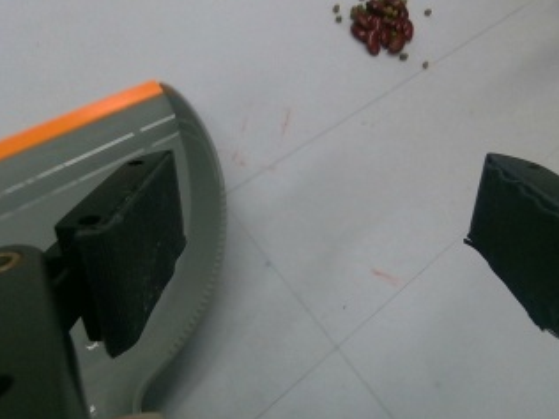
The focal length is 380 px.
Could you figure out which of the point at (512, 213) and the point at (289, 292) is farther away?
the point at (289, 292)
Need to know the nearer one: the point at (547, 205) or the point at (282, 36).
the point at (547, 205)
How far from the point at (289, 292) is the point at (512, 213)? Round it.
11 centimetres
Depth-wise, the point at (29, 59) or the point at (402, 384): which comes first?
the point at (402, 384)
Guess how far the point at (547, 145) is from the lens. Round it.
22 centimetres
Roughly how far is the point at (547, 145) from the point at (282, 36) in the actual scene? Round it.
18 centimetres
